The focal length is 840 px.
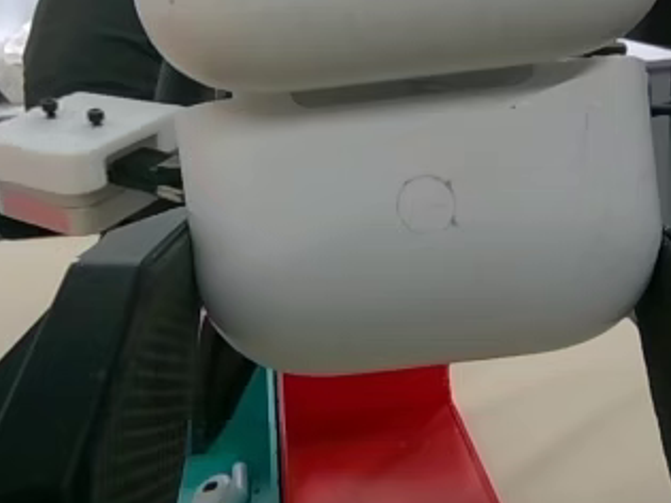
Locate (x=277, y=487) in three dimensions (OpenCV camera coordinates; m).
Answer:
(-0.020, 0.083, 0.308)

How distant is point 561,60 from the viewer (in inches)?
3.30

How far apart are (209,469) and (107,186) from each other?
178 mm

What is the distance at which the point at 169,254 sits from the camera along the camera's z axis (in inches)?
3.40

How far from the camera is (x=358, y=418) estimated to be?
1.324 ft

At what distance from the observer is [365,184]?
0.085 m

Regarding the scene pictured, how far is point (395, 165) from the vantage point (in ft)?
0.278

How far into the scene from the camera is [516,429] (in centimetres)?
42.5

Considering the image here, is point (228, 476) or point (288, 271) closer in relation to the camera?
point (288, 271)

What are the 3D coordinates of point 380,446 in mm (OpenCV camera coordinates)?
(20, 88, 392)

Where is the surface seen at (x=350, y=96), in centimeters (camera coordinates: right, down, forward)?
(0.1, -1.6, 8.5)

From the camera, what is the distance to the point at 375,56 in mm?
78

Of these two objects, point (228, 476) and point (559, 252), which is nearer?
point (559, 252)

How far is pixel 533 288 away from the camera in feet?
0.278

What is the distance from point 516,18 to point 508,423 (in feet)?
1.230

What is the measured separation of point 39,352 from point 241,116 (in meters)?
0.031

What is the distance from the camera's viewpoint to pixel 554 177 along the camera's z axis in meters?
0.084

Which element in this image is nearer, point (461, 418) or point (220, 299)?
point (220, 299)

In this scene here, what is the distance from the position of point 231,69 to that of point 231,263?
20 mm

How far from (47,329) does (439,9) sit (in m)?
0.044
